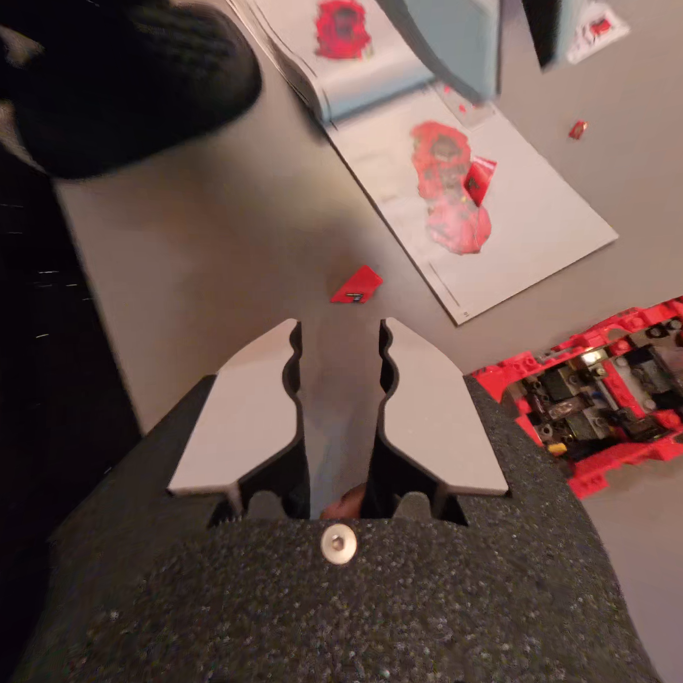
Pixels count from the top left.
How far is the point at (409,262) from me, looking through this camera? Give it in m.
0.194 m

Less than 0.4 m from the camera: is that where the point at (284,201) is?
Yes

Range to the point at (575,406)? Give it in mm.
158 mm

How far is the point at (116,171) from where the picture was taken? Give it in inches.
8.6 in

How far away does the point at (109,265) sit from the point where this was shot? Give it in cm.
19.8 cm

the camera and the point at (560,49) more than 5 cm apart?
Yes

